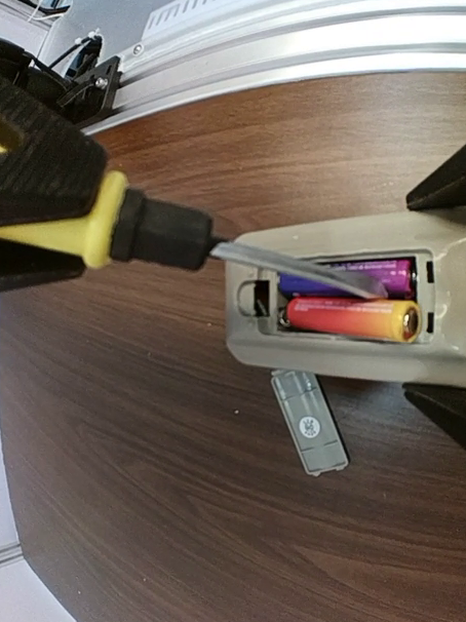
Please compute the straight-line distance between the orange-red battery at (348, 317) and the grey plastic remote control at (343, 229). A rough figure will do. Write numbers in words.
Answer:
twenty-seven millimetres
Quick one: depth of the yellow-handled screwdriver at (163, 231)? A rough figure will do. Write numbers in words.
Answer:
sixty millimetres
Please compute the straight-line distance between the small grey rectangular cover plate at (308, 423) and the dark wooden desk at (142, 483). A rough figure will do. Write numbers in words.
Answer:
one hundred fifty-five millimetres
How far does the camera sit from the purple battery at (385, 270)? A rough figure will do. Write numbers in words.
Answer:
eighty-five millimetres
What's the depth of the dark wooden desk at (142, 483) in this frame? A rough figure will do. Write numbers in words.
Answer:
two hundred forty-three millimetres
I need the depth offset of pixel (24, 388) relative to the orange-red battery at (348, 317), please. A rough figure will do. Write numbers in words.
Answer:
two hundred eighty-two millimetres
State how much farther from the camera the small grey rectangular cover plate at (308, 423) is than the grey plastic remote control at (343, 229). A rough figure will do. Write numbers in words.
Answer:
seventy millimetres
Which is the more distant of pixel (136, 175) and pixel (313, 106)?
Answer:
pixel (136, 175)
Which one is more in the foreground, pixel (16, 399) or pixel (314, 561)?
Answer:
pixel (314, 561)
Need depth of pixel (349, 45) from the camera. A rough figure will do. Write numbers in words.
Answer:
one hundred forty-eight millimetres
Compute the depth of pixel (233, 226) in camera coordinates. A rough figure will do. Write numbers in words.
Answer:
one hundred ninety-three millimetres
